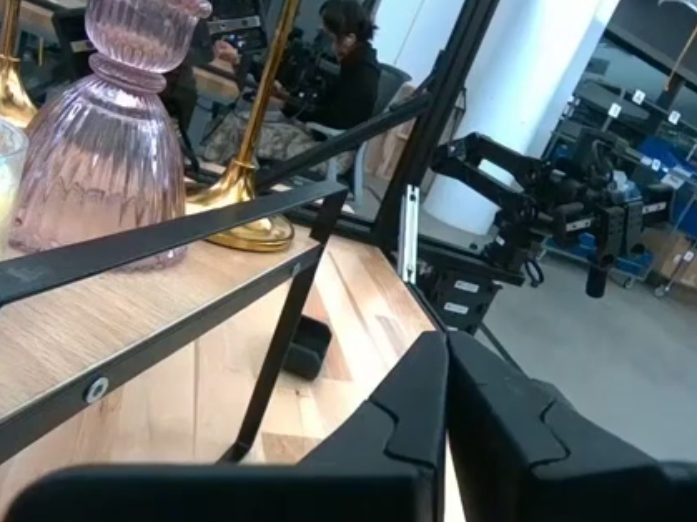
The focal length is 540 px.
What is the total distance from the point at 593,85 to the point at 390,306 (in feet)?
16.315

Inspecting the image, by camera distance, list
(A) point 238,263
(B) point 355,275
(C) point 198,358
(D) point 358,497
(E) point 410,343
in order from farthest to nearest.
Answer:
(B) point 355,275
(E) point 410,343
(C) point 198,358
(A) point 238,263
(D) point 358,497

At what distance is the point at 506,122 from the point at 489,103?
0.666 ft

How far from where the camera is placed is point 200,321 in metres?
0.200

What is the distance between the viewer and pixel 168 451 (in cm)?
32.4

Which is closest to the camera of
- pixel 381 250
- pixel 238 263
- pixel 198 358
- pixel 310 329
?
pixel 238 263

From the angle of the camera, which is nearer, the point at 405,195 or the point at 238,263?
the point at 238,263

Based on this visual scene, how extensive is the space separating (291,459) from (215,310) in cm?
18.2

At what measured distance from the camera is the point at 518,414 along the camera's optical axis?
0.068 m

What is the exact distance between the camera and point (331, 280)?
67.0cm

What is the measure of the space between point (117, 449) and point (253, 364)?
13.8cm

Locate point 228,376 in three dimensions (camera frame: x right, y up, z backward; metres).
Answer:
(-0.088, -0.086, -0.411)

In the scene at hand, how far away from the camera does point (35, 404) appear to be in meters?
0.130

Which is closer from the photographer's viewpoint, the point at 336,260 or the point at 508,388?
the point at 508,388

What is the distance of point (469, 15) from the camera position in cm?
70.0

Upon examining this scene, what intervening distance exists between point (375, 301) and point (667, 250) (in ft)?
17.821

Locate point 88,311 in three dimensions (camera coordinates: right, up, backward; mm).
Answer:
(-75, -15, -163)

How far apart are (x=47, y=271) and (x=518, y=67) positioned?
4.583m

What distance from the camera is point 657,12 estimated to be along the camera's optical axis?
4566 millimetres

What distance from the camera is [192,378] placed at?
0.393 m

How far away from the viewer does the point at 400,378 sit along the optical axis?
8.2cm

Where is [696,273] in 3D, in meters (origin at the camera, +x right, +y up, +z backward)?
(3.400, -0.122, -4.964)

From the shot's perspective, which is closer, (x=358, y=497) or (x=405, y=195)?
(x=358, y=497)
